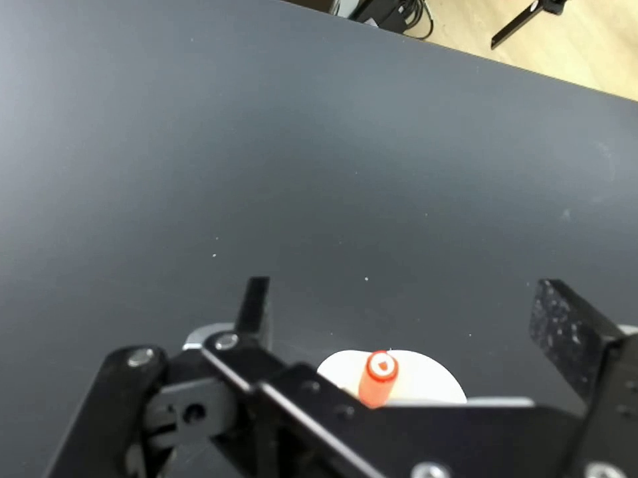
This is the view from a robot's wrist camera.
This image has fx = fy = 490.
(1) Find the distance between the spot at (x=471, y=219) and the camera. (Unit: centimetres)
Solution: About 41.3 centimetres.
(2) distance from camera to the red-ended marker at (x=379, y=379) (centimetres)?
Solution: About 25.0 centimetres.
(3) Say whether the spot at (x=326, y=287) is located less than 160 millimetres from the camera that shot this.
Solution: No.
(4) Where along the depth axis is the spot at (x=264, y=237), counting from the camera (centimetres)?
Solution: About 37.6 centimetres.
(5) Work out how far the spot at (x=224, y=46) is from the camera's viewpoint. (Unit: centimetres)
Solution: About 38.2 centimetres.
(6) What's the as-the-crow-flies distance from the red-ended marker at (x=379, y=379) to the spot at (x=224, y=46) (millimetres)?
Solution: About 280 millimetres.
